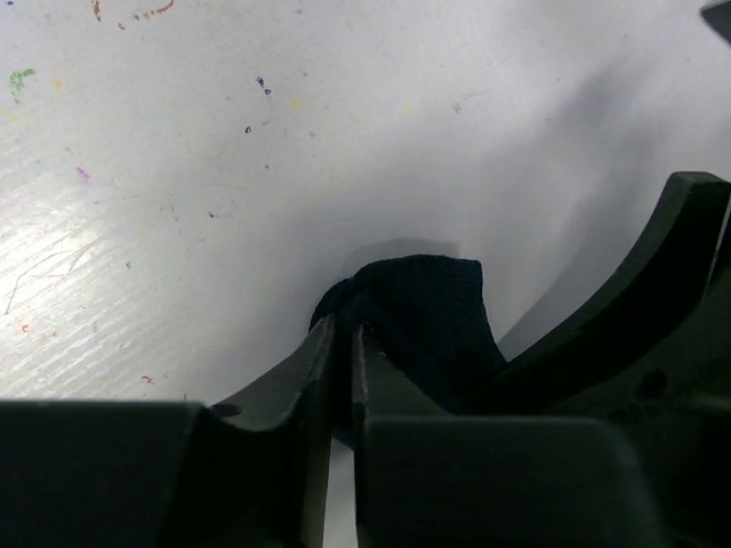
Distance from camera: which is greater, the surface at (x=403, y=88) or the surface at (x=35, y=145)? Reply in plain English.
My answer is the surface at (x=403, y=88).
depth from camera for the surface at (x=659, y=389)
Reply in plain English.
It's about 4.0 inches away.
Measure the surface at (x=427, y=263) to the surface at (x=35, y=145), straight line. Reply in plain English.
Straight line: 4.9 inches.
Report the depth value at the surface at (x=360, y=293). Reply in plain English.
It's roughly 6.0 inches from the lens.
